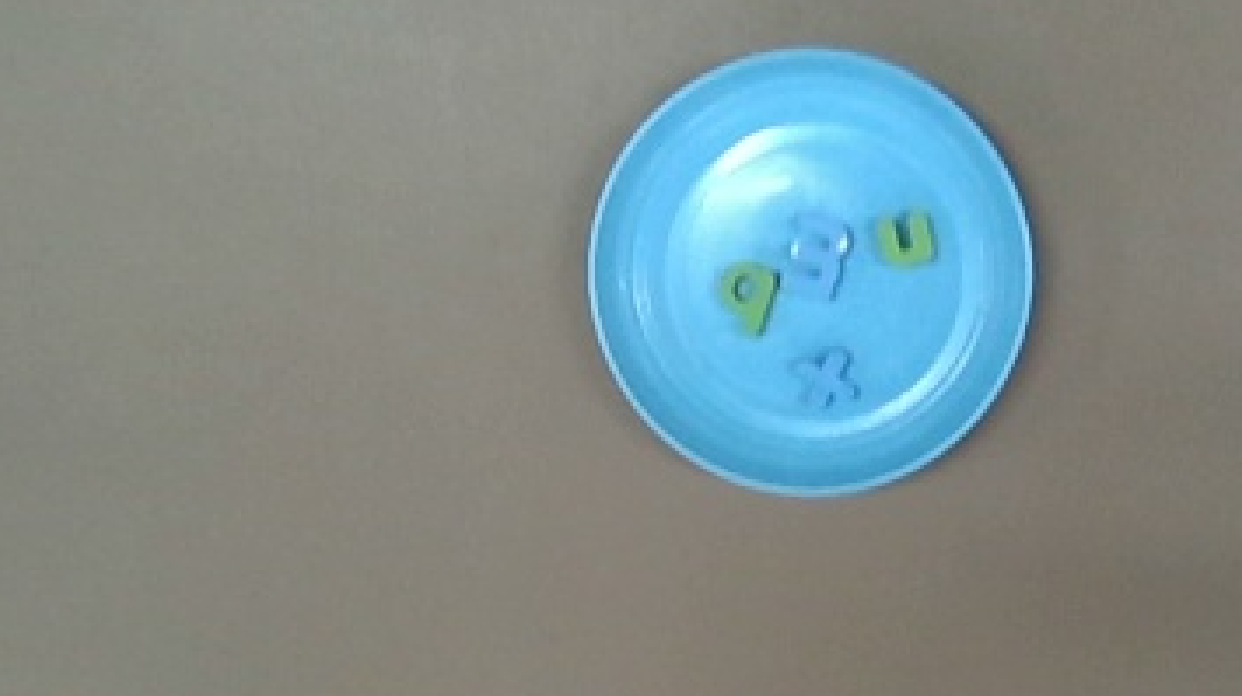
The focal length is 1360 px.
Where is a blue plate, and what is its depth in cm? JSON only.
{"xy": [813, 253], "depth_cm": 62.5}
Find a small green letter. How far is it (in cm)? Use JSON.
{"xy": [750, 288], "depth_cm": 62.7}
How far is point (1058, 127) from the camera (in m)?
0.613
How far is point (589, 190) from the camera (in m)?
0.630
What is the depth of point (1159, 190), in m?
0.615
